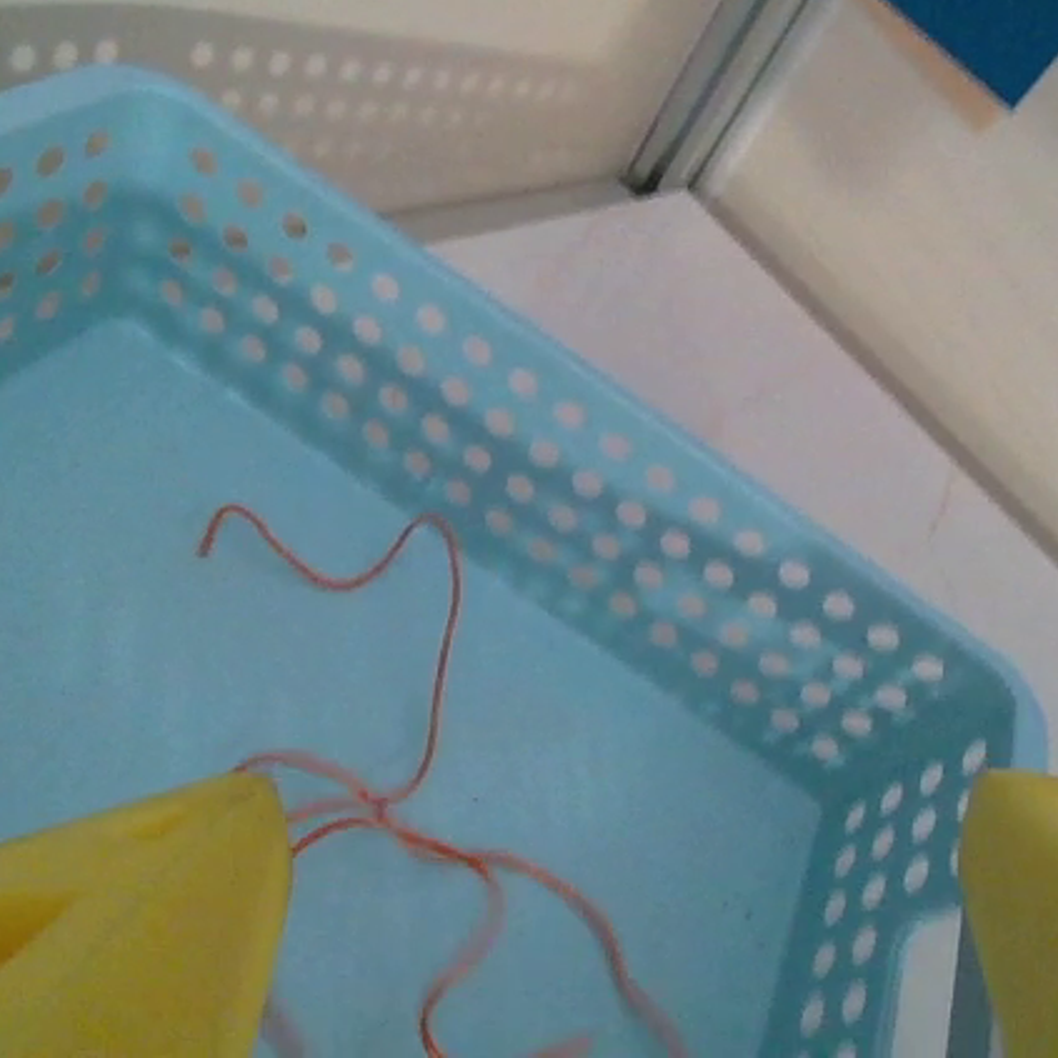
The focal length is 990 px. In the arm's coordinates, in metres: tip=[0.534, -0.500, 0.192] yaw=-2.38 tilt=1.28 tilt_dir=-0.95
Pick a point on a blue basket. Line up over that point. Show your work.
Blue basket: pixel (711, 719)
Going straight down, the gripper lands: below the image
Error right in the image ≈ 0.103 m
Error up in the image ≈ 0.118 m
Image right, in the arm's axes = (cos(yaw), sin(yaw)) = (cos(-2.38), sin(-2.38)) = (-0.724, -0.690)
Image up, in the arm's axes = (-sin(yaw), cos(yaw)) = (0.690, -0.724)
Move = error right × image right + error up × image up = 0.103 × (-0.724, -0.690) + 0.118 × (0.690, -0.724) = (0.007, -0.157) m
Goal = tip + move = (0.534, -0.500) + (0.007, -0.157) = (0.541, -0.657) m
Length of the move = √(0.007² + (-0.157)²) = 0.157 m
Lined up before the move (within 0.02 m)? 0.157 ≥ 0.02, so no
